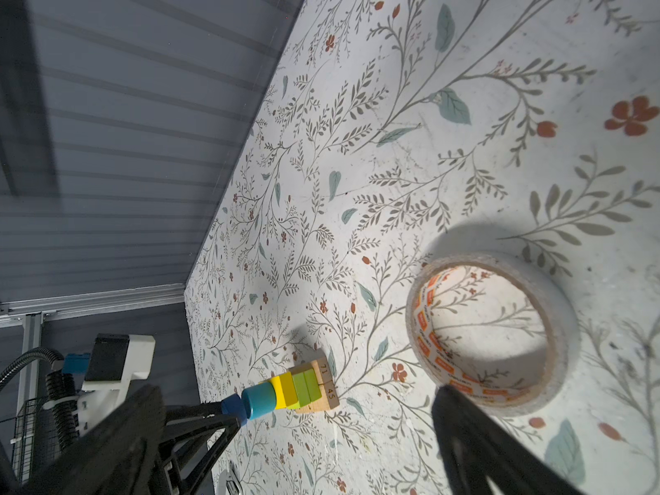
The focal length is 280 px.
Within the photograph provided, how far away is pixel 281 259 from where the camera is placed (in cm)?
39.5

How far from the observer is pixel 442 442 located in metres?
0.097

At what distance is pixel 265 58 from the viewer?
403mm

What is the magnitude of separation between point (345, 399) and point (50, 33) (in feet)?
1.651

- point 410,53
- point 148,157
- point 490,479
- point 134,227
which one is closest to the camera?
point 490,479

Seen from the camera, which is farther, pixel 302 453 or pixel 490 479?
pixel 302 453

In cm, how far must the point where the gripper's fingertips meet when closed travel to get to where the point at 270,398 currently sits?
23.0

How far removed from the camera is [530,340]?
0.600 feet

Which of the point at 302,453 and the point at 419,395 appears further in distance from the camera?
the point at 302,453

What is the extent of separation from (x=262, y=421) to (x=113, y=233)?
492 millimetres

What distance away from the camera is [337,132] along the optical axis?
11.73 inches

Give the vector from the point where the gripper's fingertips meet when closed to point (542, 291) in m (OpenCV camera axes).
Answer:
(0.121, -0.028, 0.064)

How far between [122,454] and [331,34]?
0.358 metres

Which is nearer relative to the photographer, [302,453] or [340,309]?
[340,309]

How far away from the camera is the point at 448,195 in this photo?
0.705 ft

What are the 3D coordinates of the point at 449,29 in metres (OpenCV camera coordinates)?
(0.084, -0.148, 0.208)

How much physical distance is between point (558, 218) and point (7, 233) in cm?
78.5

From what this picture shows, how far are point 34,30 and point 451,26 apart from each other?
421 mm

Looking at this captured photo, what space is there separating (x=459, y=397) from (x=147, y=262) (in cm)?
83.0

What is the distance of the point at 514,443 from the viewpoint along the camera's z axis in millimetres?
74

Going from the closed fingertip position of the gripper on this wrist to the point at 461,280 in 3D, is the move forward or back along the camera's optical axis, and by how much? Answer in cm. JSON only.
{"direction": "forward", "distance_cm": 11.6}

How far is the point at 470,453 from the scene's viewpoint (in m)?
0.083

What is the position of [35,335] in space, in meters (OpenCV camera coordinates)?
(-0.752, 0.211, 0.628)

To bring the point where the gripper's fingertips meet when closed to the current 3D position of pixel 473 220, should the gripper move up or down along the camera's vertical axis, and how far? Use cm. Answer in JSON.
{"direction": "up", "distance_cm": 6.6}

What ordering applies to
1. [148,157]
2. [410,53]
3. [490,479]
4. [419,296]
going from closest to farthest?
[490,479] → [419,296] → [410,53] → [148,157]

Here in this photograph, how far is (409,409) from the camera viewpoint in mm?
247

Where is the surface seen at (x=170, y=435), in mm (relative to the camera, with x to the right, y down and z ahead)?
(-131, 144, 216)
